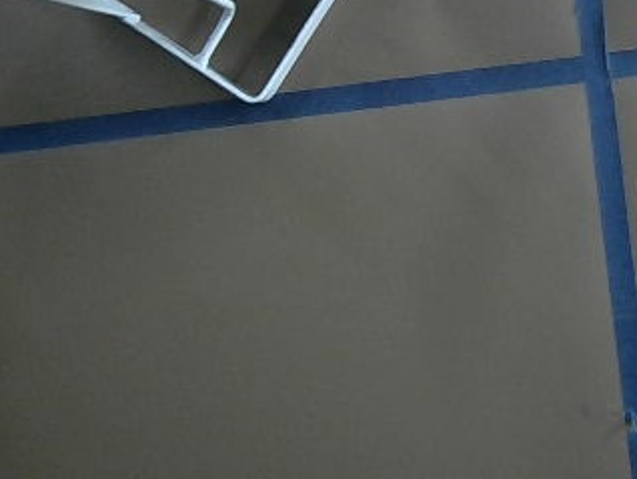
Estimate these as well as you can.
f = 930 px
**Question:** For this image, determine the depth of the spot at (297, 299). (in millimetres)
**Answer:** 354 mm

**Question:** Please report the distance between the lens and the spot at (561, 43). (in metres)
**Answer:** 0.324 m

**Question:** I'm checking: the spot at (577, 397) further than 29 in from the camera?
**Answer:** no

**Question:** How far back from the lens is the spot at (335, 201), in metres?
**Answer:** 0.346 m

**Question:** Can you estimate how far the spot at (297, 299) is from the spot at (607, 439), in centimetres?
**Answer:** 12.7 cm

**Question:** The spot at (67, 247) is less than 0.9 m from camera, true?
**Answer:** yes

